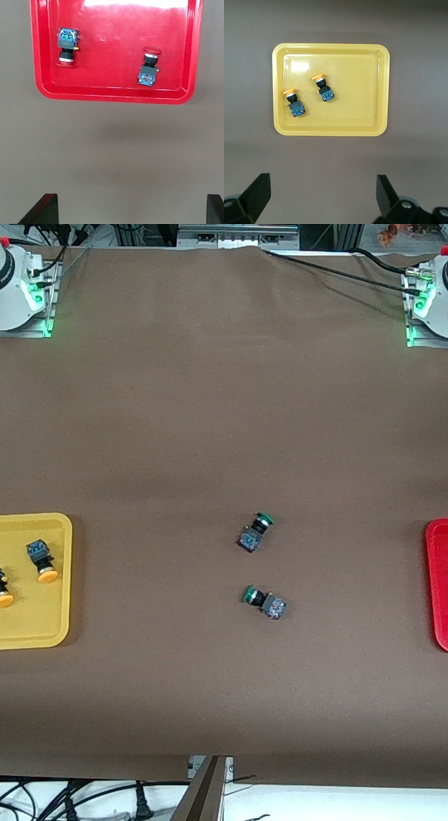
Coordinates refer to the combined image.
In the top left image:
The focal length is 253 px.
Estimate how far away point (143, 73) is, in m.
0.520
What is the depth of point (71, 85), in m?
0.554
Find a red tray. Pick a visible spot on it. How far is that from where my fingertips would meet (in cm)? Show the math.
Where the fingertips would meet: pixel (133, 199), depth ≈ 16.4 cm
Red tray: pixel (115, 10), depth ≈ 51.4 cm
Ahead = object depth − fingertip depth = 51.4 − 16.4 = 35.0 cm
Right of the fingertips ≈ -5.8 cm
Down from the fingertips ≈ -25.4 cm
Straight-line distance = √(ahead² + right² + down²) = √(35.0² + (-5.8)² + (-25.4)²) = 43.6 cm
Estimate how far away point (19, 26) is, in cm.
52.0
